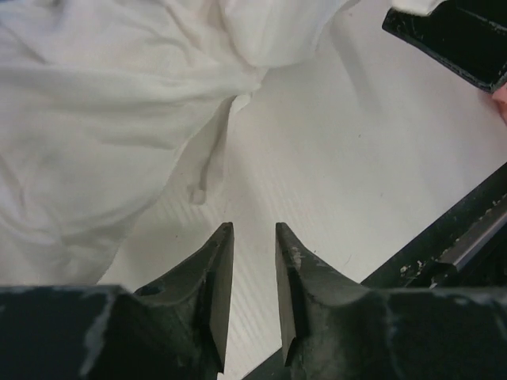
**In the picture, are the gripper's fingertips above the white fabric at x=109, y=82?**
no

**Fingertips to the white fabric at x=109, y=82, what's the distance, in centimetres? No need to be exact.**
9cm

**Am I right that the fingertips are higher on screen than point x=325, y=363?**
yes

